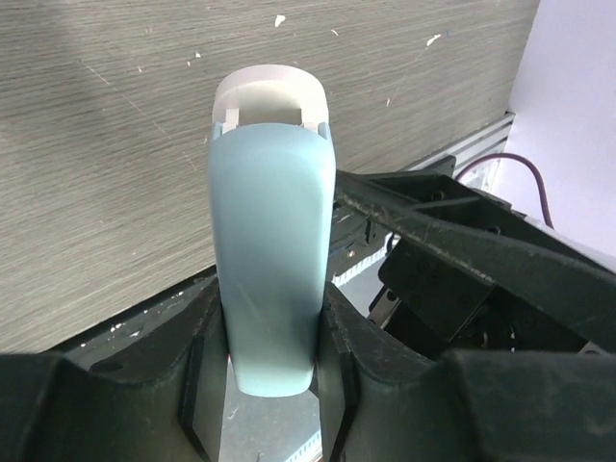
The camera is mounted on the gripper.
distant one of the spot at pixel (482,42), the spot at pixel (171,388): the spot at pixel (482,42)
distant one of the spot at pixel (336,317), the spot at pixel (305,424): the spot at pixel (305,424)
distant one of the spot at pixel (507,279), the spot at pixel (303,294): the spot at pixel (507,279)
